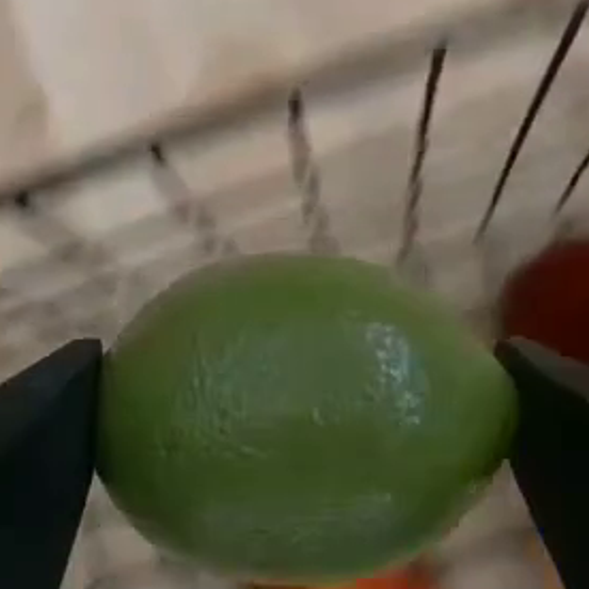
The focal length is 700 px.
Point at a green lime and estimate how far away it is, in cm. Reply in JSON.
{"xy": [301, 415], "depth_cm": 8.5}
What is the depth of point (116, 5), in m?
0.268
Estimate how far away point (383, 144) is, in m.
0.253
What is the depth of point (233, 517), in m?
0.086
